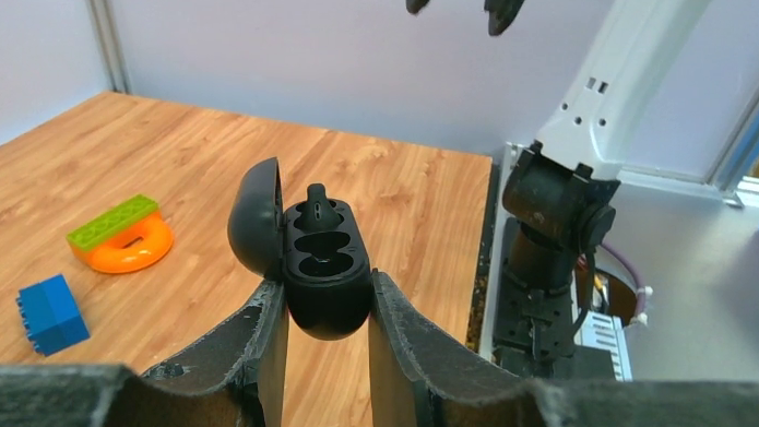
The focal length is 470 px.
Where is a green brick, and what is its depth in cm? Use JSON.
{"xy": [139, 206], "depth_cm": 53.3}
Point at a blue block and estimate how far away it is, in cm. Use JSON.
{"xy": [52, 321], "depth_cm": 40.1}
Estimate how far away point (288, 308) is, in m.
0.125
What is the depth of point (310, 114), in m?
0.823
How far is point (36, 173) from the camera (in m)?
0.645
